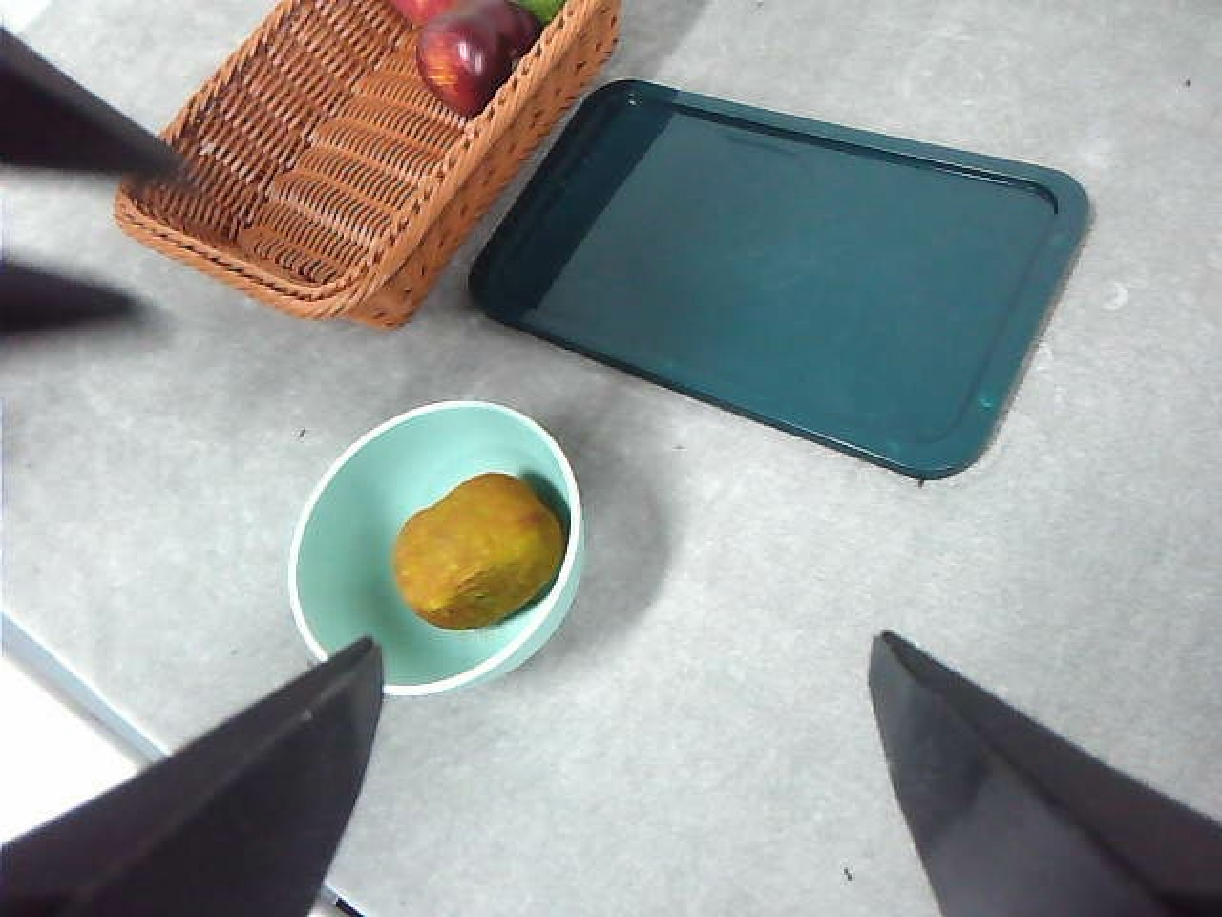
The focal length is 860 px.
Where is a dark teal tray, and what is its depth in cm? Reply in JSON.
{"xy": [842, 285], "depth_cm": 40.0}
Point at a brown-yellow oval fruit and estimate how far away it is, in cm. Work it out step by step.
Location: (478, 554)
Edge pixels: (407, 601), (546, 508)
Span in the image = √((546 - 407)² + (601 - 508)²) = 167 px
Real span ≈ 6.6 cm
Depth = focal length × real span / span in the image = 860 × 6.6 / 167 = 34.0 cm
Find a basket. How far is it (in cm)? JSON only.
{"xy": [337, 186], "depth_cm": 50.0}
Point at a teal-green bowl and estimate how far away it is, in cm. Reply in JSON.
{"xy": [426, 449], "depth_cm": 37.7}
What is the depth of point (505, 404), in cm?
42.3
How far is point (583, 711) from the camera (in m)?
0.347
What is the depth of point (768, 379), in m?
0.388
